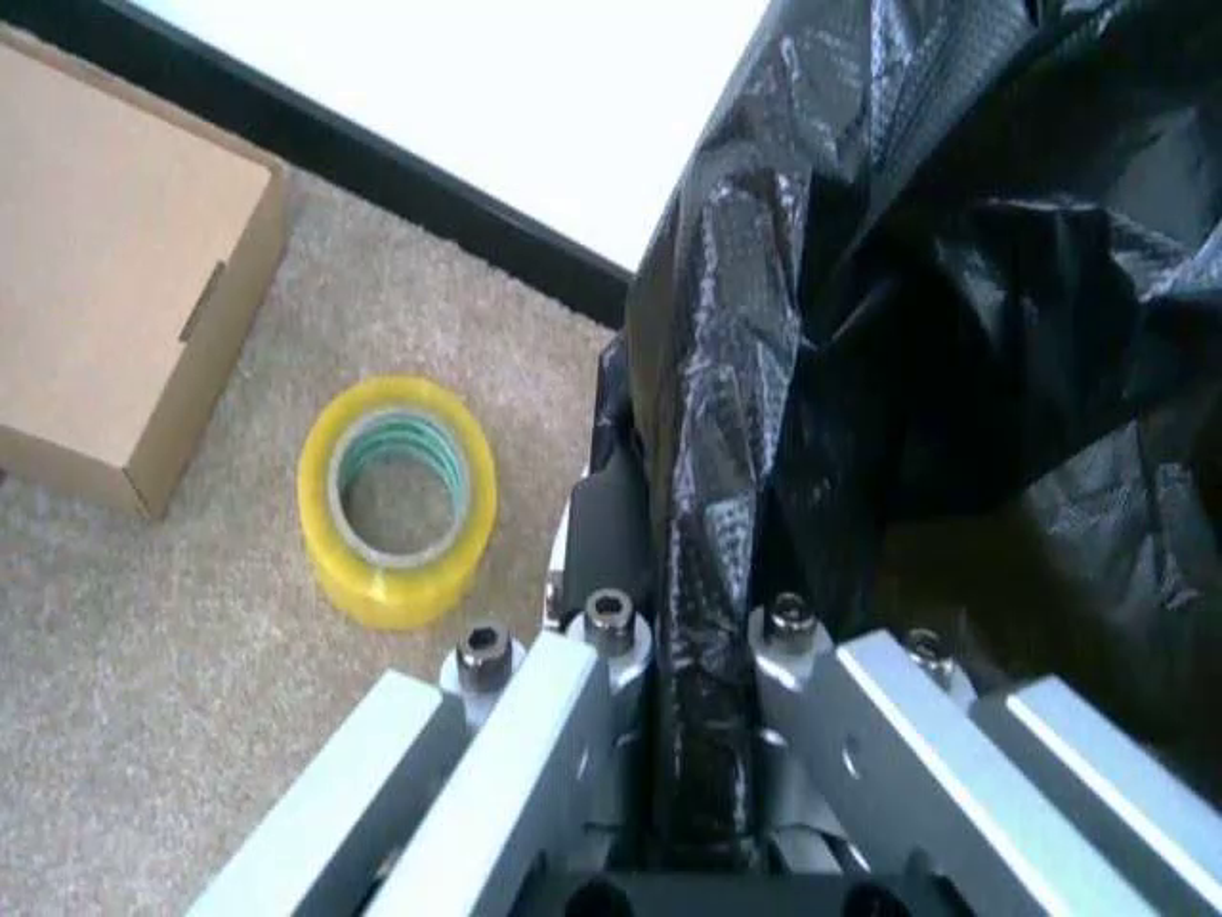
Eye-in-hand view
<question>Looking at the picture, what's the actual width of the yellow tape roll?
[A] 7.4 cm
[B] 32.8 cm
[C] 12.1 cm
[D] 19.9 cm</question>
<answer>[C]</answer>
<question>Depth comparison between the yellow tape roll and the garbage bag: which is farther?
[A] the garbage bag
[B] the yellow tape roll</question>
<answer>[B]</answer>
